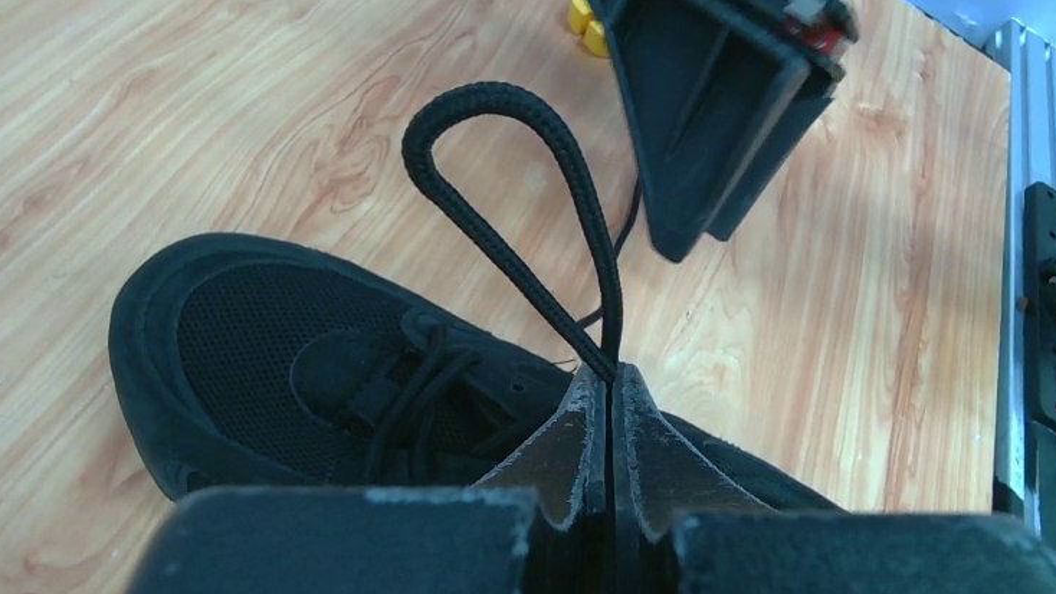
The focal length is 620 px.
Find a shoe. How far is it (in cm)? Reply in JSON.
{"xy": [302, 377], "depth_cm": 16.7}
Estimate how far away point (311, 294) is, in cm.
18.3
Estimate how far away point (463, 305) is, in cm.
26.9
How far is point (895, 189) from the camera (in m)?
0.41
